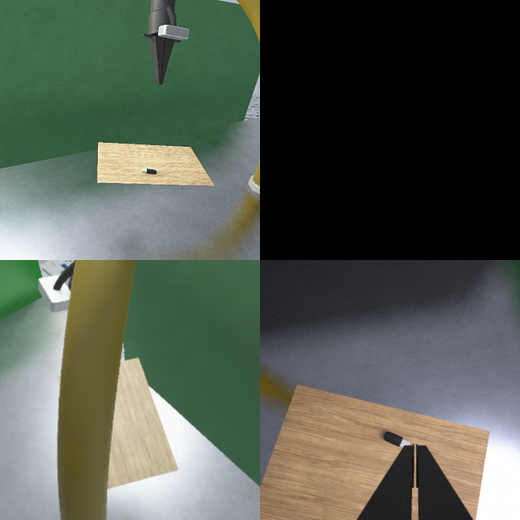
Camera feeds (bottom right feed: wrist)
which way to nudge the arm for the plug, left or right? Left.
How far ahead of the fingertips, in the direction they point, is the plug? 25.5cm.
